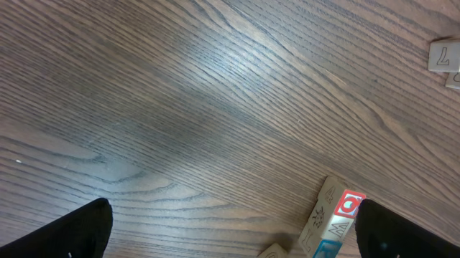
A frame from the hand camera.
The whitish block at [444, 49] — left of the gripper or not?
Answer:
No
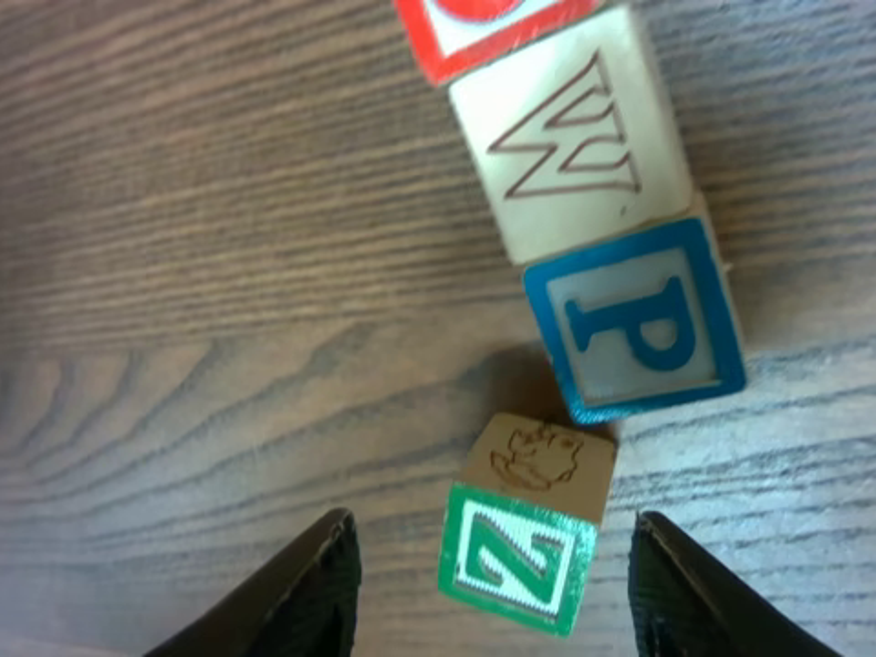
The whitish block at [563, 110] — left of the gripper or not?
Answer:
No
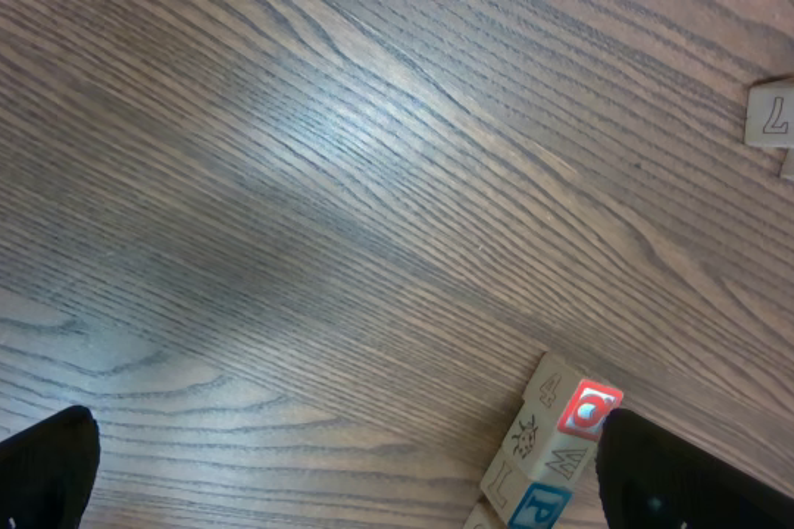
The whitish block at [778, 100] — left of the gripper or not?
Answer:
No
